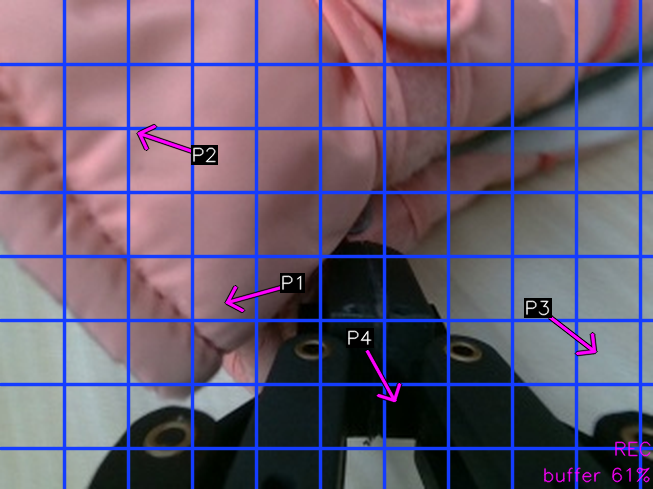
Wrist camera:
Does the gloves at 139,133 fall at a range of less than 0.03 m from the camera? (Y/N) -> N
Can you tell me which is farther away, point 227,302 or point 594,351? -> point 594,351
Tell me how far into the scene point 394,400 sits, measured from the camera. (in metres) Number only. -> 0.077
